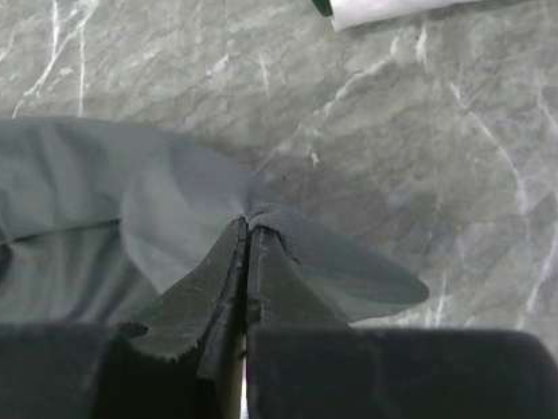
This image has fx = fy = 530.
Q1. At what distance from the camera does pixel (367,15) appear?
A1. 28.5 cm

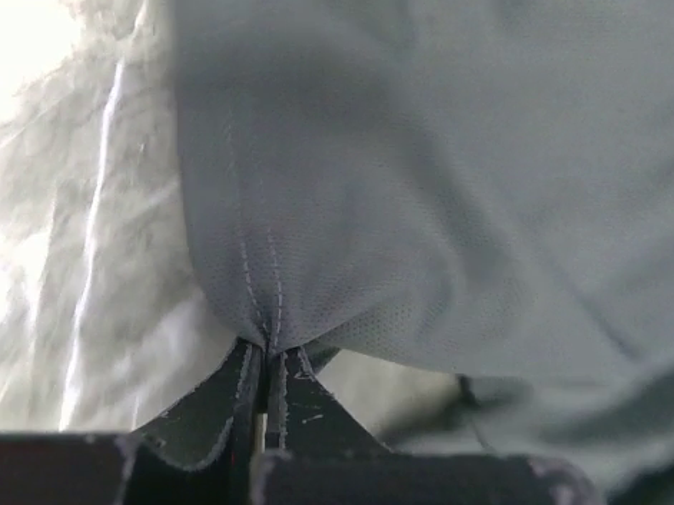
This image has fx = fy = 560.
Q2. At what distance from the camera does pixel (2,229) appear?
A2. 13.6 cm

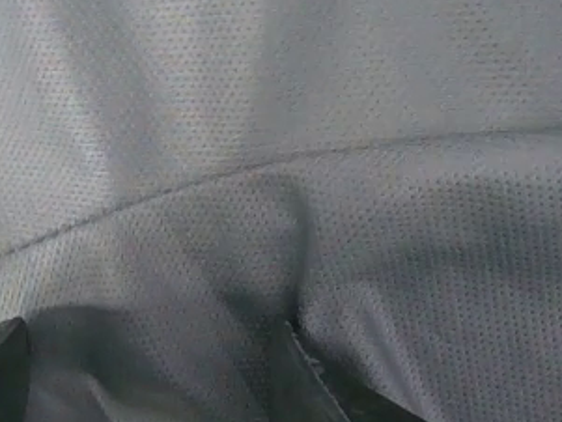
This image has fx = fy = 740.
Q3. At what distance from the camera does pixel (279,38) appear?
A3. 13.2 cm

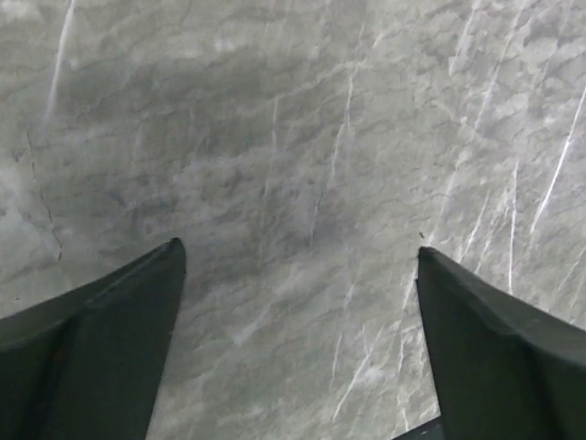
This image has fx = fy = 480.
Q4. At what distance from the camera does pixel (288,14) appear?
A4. 17.0 cm

